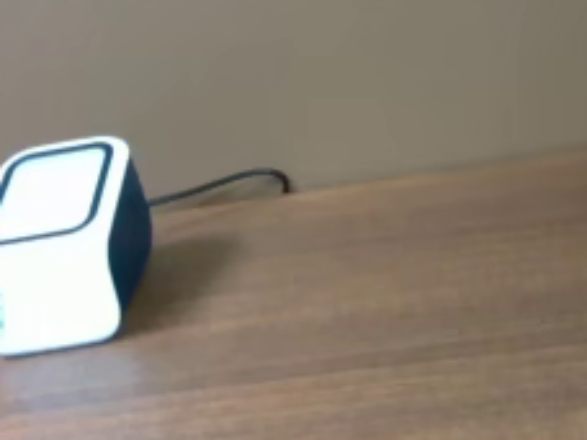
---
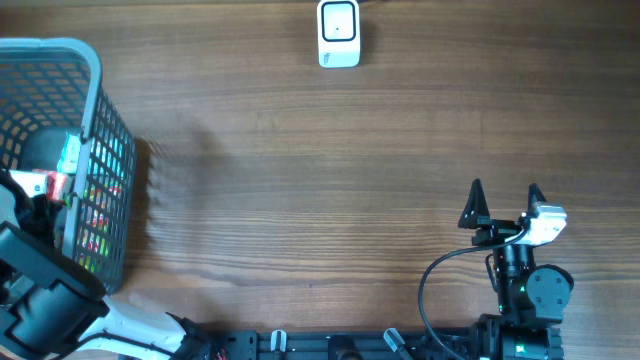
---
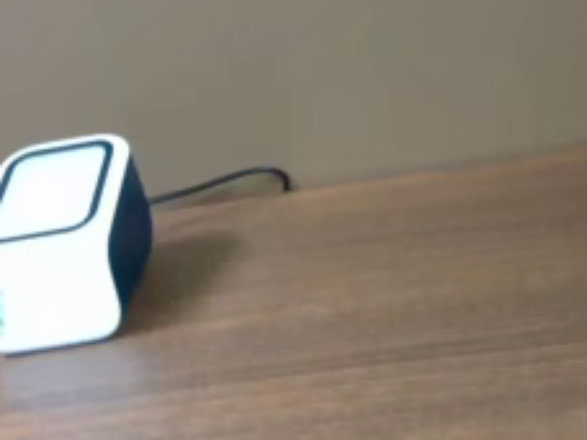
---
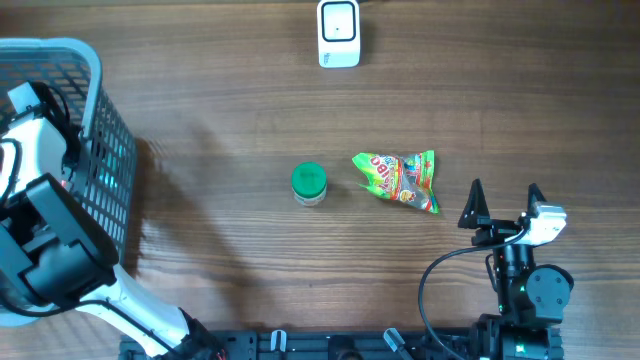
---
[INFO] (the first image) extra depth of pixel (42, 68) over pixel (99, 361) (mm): 129
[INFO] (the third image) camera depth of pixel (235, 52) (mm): 599
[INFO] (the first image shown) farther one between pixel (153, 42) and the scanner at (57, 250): pixel (153, 42)
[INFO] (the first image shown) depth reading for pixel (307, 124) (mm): 617
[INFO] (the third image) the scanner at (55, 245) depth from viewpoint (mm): 505
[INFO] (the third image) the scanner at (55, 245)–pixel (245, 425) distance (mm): 168
